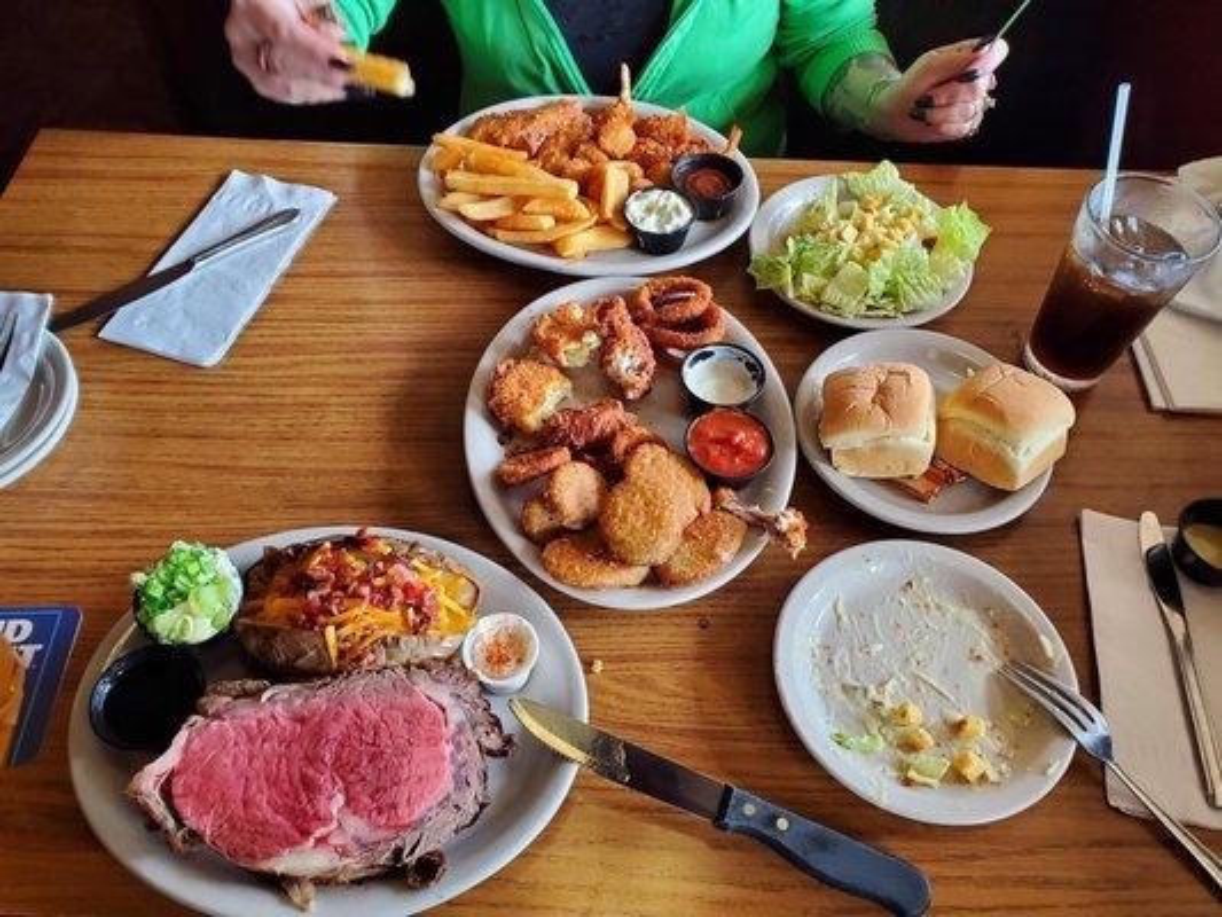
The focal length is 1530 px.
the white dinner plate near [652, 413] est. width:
224 millimeters
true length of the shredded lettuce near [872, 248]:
177 millimeters
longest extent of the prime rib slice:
212 millimeters
